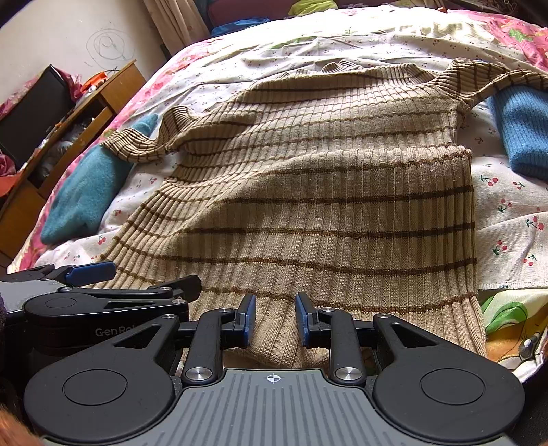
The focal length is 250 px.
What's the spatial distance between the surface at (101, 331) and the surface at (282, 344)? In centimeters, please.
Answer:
They're about 10.7 cm apart.
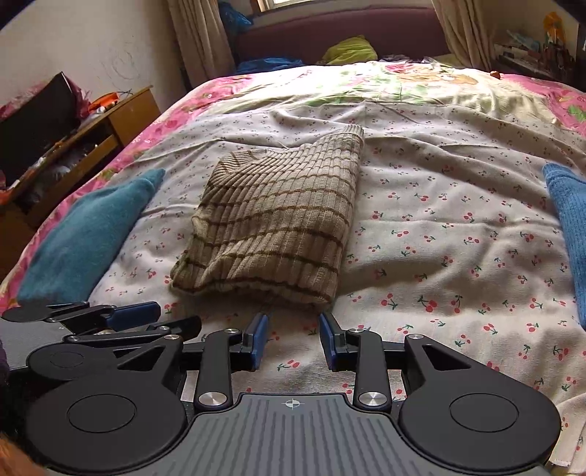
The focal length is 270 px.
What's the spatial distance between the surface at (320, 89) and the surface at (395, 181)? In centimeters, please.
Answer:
They're about 55.9 cm apart.
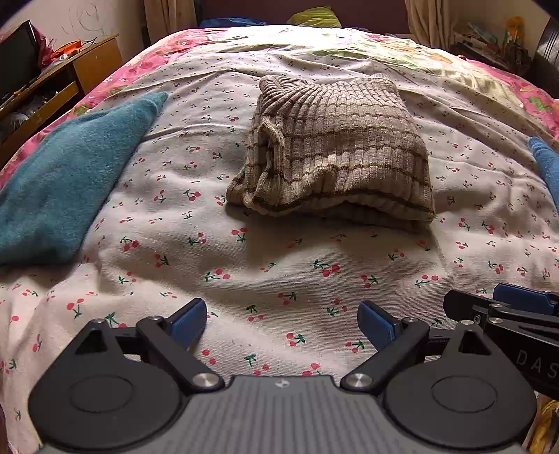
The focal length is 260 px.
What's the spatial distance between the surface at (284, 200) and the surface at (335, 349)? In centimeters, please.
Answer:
They're about 11.9 cm apart.
